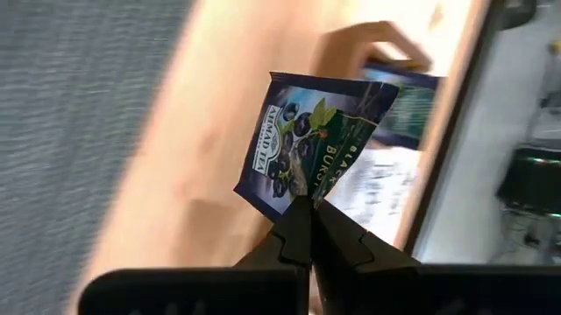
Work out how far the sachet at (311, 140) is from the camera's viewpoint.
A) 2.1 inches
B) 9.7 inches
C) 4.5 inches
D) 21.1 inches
C)
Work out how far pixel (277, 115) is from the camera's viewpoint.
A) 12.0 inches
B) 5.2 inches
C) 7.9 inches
B)
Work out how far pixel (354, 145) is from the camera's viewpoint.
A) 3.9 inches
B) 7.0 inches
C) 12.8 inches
A)
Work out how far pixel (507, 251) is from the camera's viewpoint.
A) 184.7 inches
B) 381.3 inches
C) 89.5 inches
C)
